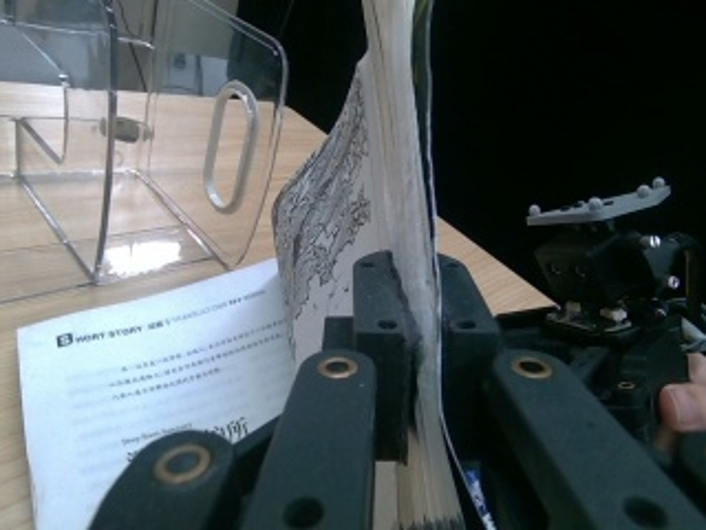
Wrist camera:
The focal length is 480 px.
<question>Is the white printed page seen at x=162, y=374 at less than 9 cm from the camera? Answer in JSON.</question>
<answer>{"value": false}</answer>
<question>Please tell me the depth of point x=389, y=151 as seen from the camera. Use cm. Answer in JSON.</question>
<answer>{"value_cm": 9.7}</answer>
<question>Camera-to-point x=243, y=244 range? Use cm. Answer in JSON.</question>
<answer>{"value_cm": 30.4}</answer>
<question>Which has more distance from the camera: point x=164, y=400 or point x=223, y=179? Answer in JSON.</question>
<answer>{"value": "point x=223, y=179"}</answer>
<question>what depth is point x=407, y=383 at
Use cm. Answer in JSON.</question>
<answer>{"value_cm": 8.1}</answer>
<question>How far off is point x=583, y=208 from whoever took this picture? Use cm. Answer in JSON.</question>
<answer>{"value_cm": 22.2}</answer>
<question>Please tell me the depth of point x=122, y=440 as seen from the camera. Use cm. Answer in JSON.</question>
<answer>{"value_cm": 19.9}</answer>
